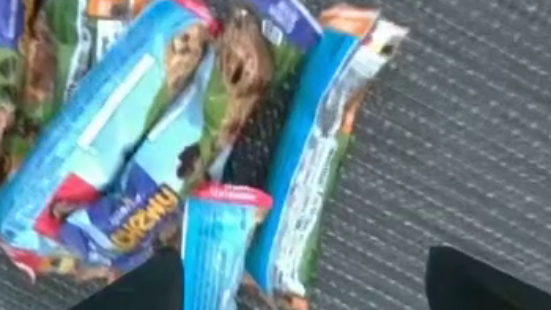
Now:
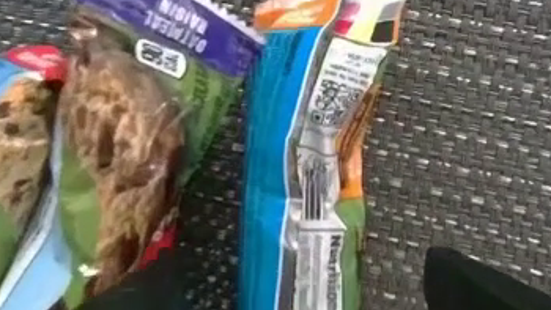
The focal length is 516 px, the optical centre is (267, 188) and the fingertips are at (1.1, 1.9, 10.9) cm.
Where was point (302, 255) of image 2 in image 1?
[313, 154]
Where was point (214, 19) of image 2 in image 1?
[302, 17]
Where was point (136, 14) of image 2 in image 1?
[266, 6]
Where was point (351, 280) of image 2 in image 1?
[334, 175]
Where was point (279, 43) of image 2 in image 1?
[330, 37]
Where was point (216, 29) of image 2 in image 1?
[301, 22]
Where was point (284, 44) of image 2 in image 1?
[333, 39]
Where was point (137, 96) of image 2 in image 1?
[258, 51]
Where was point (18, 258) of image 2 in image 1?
[165, 116]
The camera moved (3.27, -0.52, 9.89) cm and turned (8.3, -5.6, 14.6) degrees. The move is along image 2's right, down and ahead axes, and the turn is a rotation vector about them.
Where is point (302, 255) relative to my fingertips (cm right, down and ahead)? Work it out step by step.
Match in image 1: (313, 154)
Lens distortion: small
Corrected for the turn = (313, 154) rotated by (-8.3, 5.6, -14.6) degrees = (363, 211)
Disparity in x = 363 - 302 = 61 px
Pixels from centre = 363 - 267 = 96 px
Depth = (focal length * move right - pixels from centre * move ahead) / disparity = (516 * 3.27 - 96 * 9.89) / 61 = (1687.32 - 949.44) / 61 = 737.88 / 61 = 12.1 cm
Right of the camera = (x - centre x) * depth / focal length = (302 - 267) * 12.1 / 516 = 0.8 cm
Down from the camera = (y - centre y) * depth / focal length = (255 - 188) * 12.1 / 516 = 1.6 cm
From the fingertips = (right, down, depth) - fingertips = (0.8, 1.6, 12.1) - (1.1, 1.9, 10.9) = (-0.3, -0.3, 1.2) cm
Between the fingers? maybe
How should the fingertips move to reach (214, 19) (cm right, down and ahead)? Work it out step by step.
Match in image 1: (302, 17)
Lens distortion: small
Corrected for the turn = (302, 17) rotated by (-8.3, 5.6, -14.6) degrees = (317, 86)
Disparity in x = 317 - 214 = 103 px
Pixels from centre = 317 - 267 = 50 px
Depth = (focal length * move right - pixels from centre * move ahead) / disparity = (516 * 3.27 - 50 * 9.89) / 103 = (1687.32 - 494.5) / 103 = 1192.82 / 103 = 11.6 cm
Right of the camera = (x - centre x) * depth / focal length = (214 - 267) * 11.6 / 516 = -1.2 cm
Down from the camera = (y - centre y) * depth / focal length = (19 - 188) * 11.6 / 516 = -3.8 cm
From the fingertips = (right, down, depth) - fingertips = (-1.2, -3.8, 11.6) - (1.1, 1.9, 10.9) = (-2.3, -5.7, 0.7) cm
Between the fingers? no
